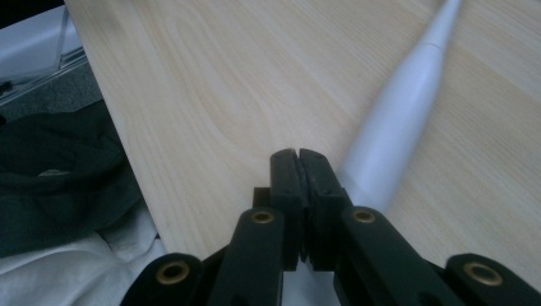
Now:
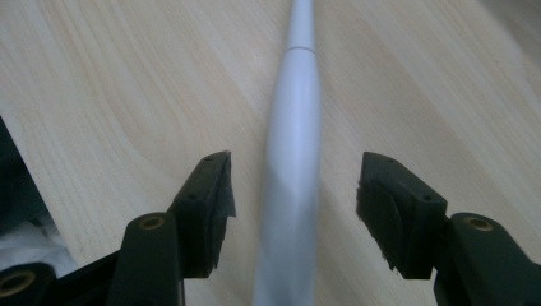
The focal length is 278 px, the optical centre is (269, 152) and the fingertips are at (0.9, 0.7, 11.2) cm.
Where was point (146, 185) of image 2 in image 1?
[231, 164]
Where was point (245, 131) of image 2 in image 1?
[326, 116]
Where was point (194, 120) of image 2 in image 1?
[276, 108]
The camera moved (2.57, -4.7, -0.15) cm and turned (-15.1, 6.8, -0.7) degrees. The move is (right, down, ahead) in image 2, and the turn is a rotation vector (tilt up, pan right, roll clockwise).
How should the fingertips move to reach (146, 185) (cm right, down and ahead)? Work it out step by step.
Match in image 1: (231, 164)
Lens distortion: small
With the camera's turn undone = (231, 164) rotated by (15.1, -6.8, 0.7) degrees = (195, 88)
Shift in y = 88 - 185 = -97 px
Pixels from centre = 88 - 152 = -64 px
Depth = (focal length * move down - pixels from centre * move ahead) / shift = (278 * (-4.7) - (-64) * (-0.15)) / (-97) = (-1306.6 - 9.6) / (-97) = -1316.2 / (-97) = 13.6 cm
Right of the camera = (x - centre x) * depth / focal length = (146 - 269) * 13.6 / 278 = -6.0 cm
Down from the camera = (y - centre y) * depth / focal length = (185 - 152) * 13.6 / 278 = 1.6 cm
Offset = (right, down, depth) - fingertips = (-6.0, 1.6, 13.6) - (0.9, 0.7, 11.2) = (-6.9, 0.9, 2.4) cm
If I closed now, would that point be between the fingertips? no
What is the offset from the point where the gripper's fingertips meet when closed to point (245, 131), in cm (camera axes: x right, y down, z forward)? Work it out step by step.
Match in image 1: (326, 116)
Lens distortion: small
With the camera's turn undone = (326, 116) rotated by (15.1, -6.8, 0.7) degrees = (296, 39)
Shift in y = 39 - 131 = -92 px
Pixels from centre = 39 - 152 = -113 px
Depth = (focal length * move down - pixels from centre * move ahead) / shift = (278 * (-4.7) - (-113) * (-0.15)) / (-92) = (-1306.6 - 16.95) / (-92) = -1323.55 / (-92) = 14.4 cm
Right of the camera = (x - centre x) * depth / focal length = (245 - 269) * 14.4 / 278 = -1.2 cm
Down from the camera = (y - centre y) * depth / focal length = (131 - 152) * 14.4 / 278 = -1.1 cm
Offset = (right, down, depth) - fingertips = (-1.2, -1.1, 14.4) - (0.9, 0.7, 11.2) = (-2.1, -1.8, 3.2) cm
If I closed now, would that point be between the fingertips? no
